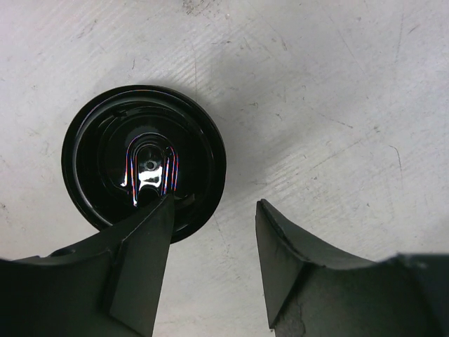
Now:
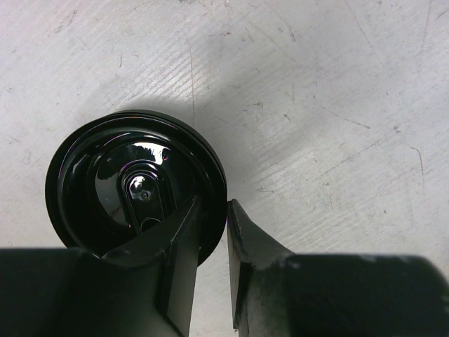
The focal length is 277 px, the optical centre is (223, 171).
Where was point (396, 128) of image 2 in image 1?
[376, 128]
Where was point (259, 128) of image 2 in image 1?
[255, 126]
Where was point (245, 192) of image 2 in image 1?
[241, 184]
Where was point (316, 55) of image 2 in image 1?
[304, 62]
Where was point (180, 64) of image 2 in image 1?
[186, 67]
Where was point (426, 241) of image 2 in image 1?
[406, 234]
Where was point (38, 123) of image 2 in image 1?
[56, 117]
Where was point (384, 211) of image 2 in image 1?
[367, 204]
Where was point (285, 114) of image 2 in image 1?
[277, 114]
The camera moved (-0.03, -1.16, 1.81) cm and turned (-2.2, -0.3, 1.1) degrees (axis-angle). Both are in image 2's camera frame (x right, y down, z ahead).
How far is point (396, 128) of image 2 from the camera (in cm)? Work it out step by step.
Same point in image 1: (376, 128)
Lens distortion: small
Without the rotation = (376, 128) rotated by (2.2, 0.3, -1.1) degrees = (378, 114)
Disparity in x = 378 − 396 = -18 px
Pixels from centre = 378 − 223 = 155 px
Depth = (focal length × move right − pixels from centre × move ahead) / disparity = (277 × (-0.03) − 155 × 1.81) / (-18) = (-8.31 − 280.55) / (-18) = -288.86 / (-18) = 16.0 cm
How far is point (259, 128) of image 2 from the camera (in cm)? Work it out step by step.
Same point in image 1: (255, 126)
Lens distortion: small
Without the rotation = (255, 126) rotated by (2.2, 0.3, -1.1) degrees = (256, 114)
Disparity in y = 114 − 128 = -14 px
Pixels from centre = 114 − 171 = -57 px
Depth = (focal length × move down − pixels from centre × move ahead) / disparity = (277 × (-1.16) − (-57) × 1.81) / (-14) = (-321.32 − (-103.17)) / (-14) = -218.15 / (-14) = 15.6 cm
